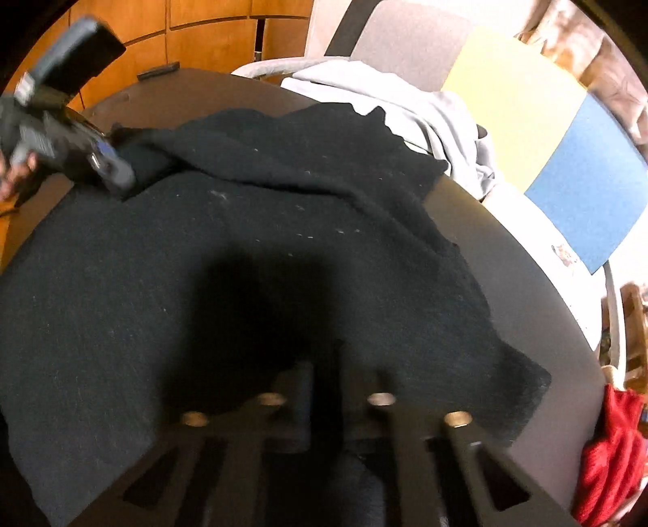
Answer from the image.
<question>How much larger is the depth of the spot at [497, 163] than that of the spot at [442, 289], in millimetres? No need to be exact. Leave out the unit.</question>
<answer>375</answer>
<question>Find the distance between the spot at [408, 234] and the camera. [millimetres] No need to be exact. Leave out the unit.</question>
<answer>165</answer>
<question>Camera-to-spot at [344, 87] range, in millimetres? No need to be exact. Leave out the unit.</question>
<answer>497</answer>
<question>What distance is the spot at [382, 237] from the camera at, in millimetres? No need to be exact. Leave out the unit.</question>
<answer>163</answer>
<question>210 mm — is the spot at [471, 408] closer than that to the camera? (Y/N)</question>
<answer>Y</answer>
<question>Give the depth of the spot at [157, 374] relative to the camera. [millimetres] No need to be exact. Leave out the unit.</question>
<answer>97</answer>
